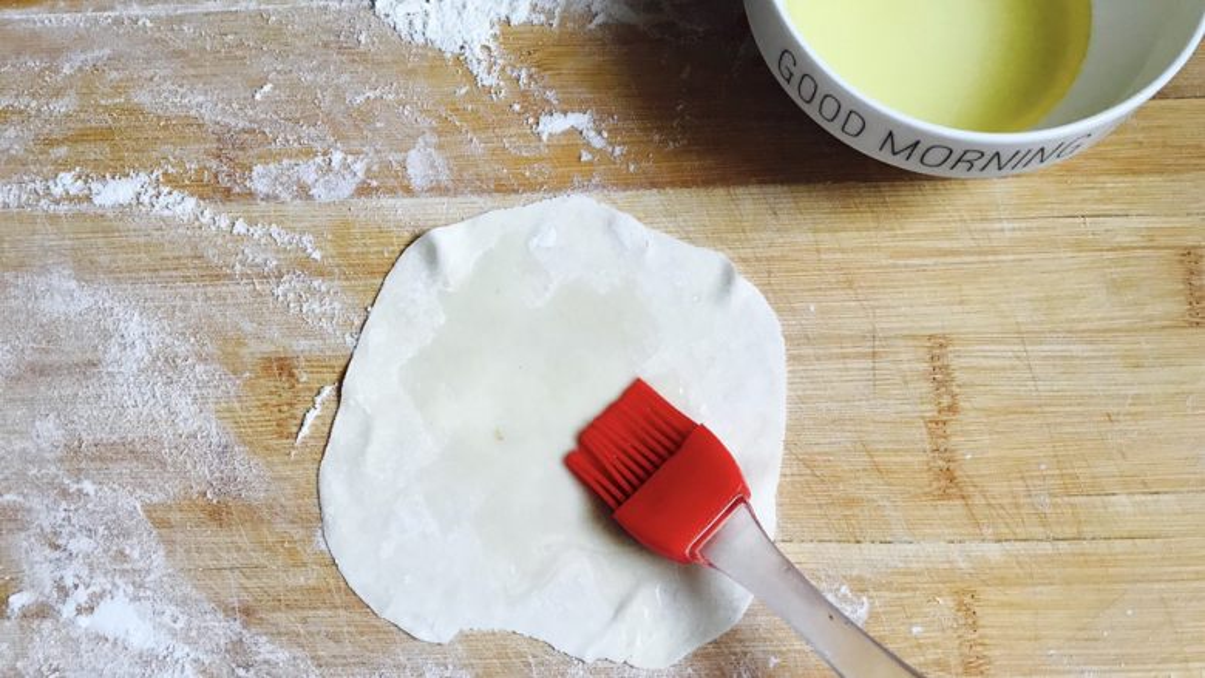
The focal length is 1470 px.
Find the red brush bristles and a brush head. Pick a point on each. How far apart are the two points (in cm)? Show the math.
Red brush bristles: at (627, 444), depth ~ 45.9 cm
Brush head: at (658, 473), depth ~ 45.0 cm
Difference across the image ~ 1.2 cm
Depth difference = 45.9 - 45.0 = 0.9 cm
Straight-line distance = sqrt(difference across the image**2 + depth difference**2) = sqrt(1.2**2 + 0.9**2) = 1.5 cm
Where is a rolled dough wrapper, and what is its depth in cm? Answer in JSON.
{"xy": [519, 410], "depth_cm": 46.9}
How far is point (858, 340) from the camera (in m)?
0.475
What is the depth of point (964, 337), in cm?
47.5
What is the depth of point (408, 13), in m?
0.494
